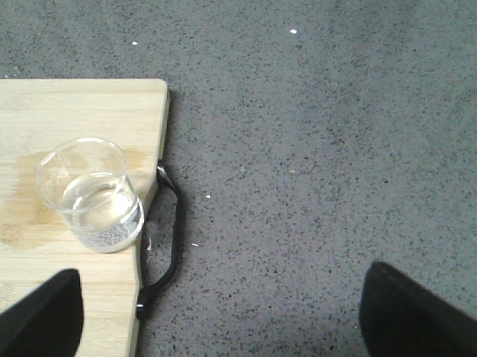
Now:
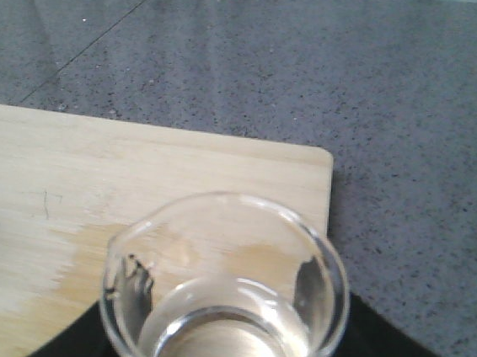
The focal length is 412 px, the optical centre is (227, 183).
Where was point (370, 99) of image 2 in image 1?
[203, 27]
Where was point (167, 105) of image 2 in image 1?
[56, 55]
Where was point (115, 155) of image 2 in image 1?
[26, 107]
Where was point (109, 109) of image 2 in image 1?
[13, 65]
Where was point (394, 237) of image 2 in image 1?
[205, 130]
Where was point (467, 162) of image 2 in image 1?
[256, 72]
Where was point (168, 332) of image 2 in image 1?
[73, 200]
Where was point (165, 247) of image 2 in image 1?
[59, 165]
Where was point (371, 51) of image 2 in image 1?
out of view
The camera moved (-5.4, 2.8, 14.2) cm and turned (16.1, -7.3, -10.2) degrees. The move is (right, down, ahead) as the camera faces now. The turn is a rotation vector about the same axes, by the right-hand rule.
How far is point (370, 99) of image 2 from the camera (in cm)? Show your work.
Same point in image 1: (203, 27)
Lens distortion: small
Without the rotation = (203, 27) rotated by (-16.1, 7.3, 10.2) degrees = (272, 152)
Disparity in x = 272 - 370 = -98 px
Pixels from centre = 272 - 227 = 45 px
Depth = (focal length · move right - pixels from centre · move ahead) / disparity = (412 · (-5.4) - 45 · 14.2) / (-98) = (-2224.8 - 639) / (-98) = -2863.8 / (-98) = 29.2 cm
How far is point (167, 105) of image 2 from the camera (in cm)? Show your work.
Same point in image 1: (56, 55)
Lens distortion: small
Without the rotation = (56, 55) rotated by (-16.1, 7.3, 10.2) degrees = (135, 156)
Disparity in y = 156 - 105 = 51 px
Pixels from centre = 156 - 183 = -27 px
Depth = (focal length · move down - pixels from centre · move ahead) / disparity = (412 · 2.8 - (-27) · 14.2) / 51 = (1153.6 - (-383.4)) / 51 = 1537 / 51 = 30.1 cm
